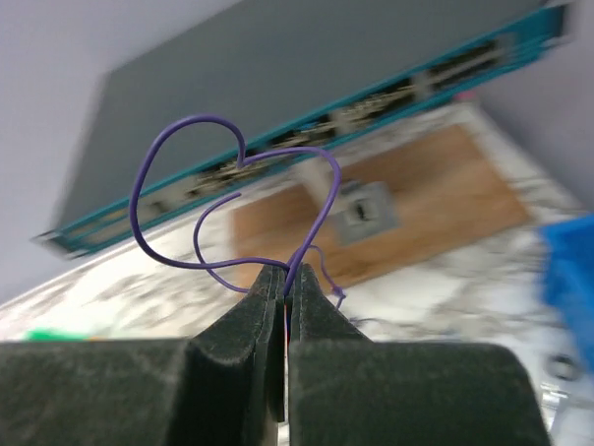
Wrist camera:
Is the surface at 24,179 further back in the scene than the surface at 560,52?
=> Yes.
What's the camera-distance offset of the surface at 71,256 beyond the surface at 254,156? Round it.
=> Close to 7 cm.
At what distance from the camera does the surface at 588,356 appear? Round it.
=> That's 39 cm.
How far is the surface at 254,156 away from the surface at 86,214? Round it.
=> That's roughly 16 cm.
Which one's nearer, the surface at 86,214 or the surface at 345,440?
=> The surface at 345,440.
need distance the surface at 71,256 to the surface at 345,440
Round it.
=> roughly 42 cm
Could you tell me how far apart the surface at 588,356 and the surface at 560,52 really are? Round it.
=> Straight line: 36 cm.
